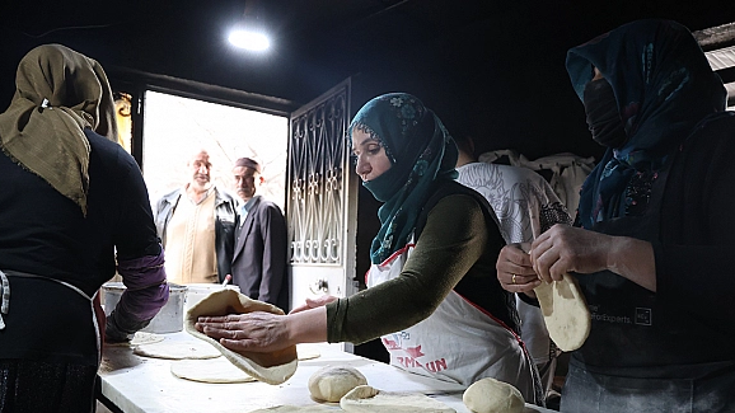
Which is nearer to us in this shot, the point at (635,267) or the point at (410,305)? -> The point at (635,267)
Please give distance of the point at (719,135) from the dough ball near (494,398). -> 0.66 metres
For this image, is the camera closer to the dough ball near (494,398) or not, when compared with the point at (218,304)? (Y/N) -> Y
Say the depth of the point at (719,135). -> 1.24 metres
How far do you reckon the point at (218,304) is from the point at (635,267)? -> 0.95 metres
